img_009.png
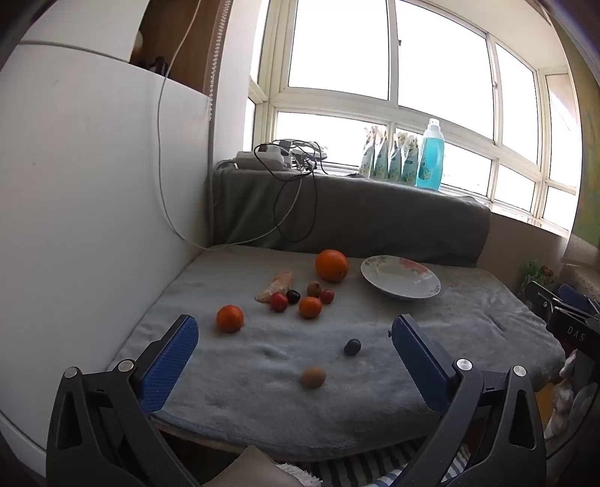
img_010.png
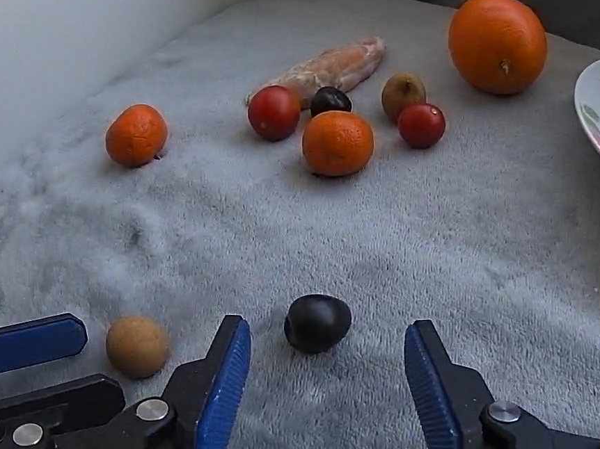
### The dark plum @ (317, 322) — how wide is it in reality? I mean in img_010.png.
Looks like 22 millimeters.

